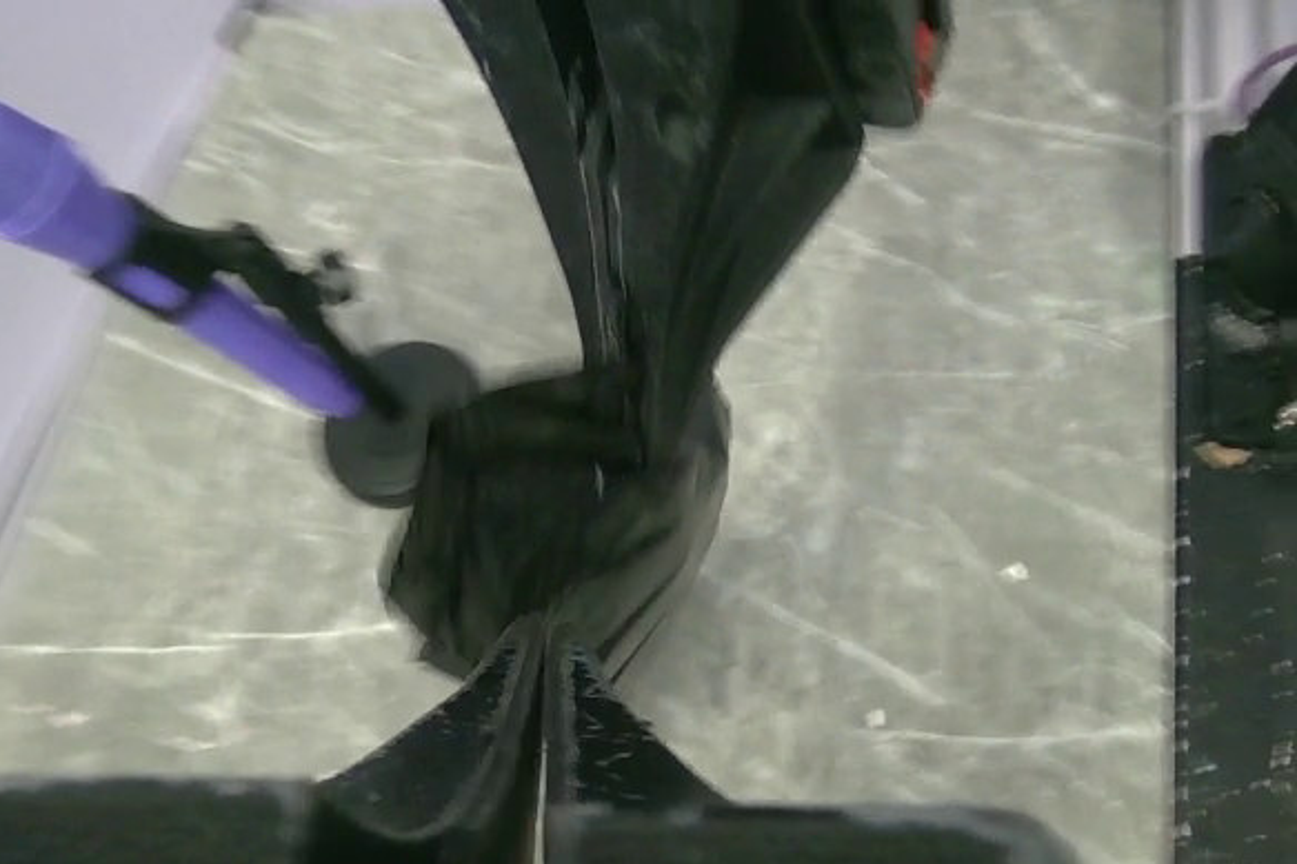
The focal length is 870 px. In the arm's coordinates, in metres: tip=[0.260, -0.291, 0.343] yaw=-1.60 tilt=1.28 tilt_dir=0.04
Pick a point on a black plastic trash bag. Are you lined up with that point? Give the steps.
Black plastic trash bag: pixel (687, 132)
Where the gripper would land if lowered vertically: (718, 812)
Error right in the picture ≈ 0.031 m (as if seen from straight overhead; perspective puts the point's pixel left of the landing spot)
Error up in the picture ≈ 0.064 m
Picture right, in the arm's axes = (cos(yaw), sin(yaw)) = (cos(-1.60), sin(-1.60)) = (-0.029, -1.000)
Picture up, in the arm's axes = (-sin(yaw), cos(yaw)) = (1.000, -0.029)
Move = error right × picture right + error up × picture up = 0.031 × (-0.029, -1.000) + 0.064 × (1.000, -0.029) = (0.063, -0.033) m
Goal = tip + move = (0.260, -0.291) + (0.063, -0.033) = (0.323, -0.324) m
Length of the move = √(0.063² + (-0.033)²) = 0.071 m
Lined up (within 0.02 m)? 0.071 ≥ 0.02, so no
